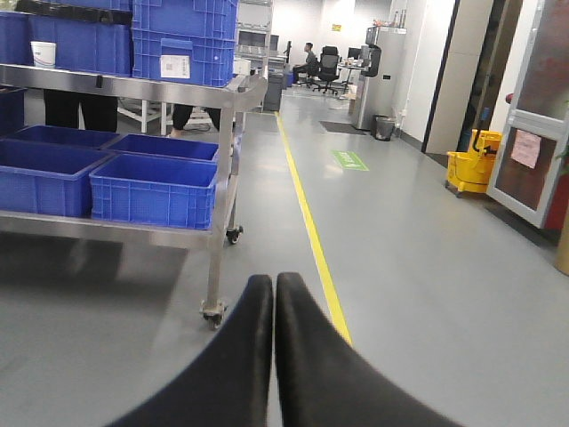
### For the surface at (395, 221) and the surface at (411, 291), whose distance to the camera is larger?
surface at (395, 221)

### Depth to the surface at (27, 181), please. Give it in metres. Number only.
1.42

### is the surface at (195, 180) more distant from the lens than the surface at (197, 31)
Return a boolean.
true

### whats closer to the camera the surface at (38, 281) or the surface at (63, 383)
surface at (63, 383)

